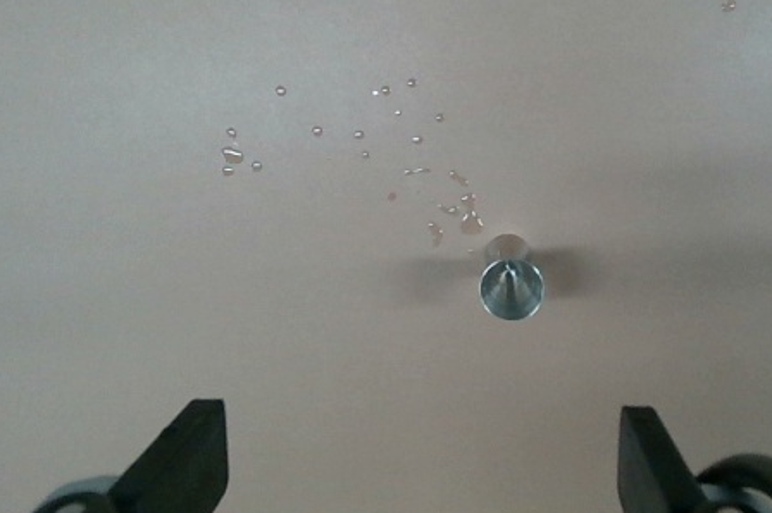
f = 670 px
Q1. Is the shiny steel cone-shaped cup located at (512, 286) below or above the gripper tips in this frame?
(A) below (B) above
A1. B

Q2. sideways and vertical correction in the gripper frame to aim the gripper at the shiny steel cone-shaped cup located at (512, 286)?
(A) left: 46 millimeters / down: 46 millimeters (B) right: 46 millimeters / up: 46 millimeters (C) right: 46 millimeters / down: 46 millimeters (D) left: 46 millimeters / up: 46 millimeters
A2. C

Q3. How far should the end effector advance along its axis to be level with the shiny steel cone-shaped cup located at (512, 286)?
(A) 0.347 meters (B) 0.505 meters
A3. A

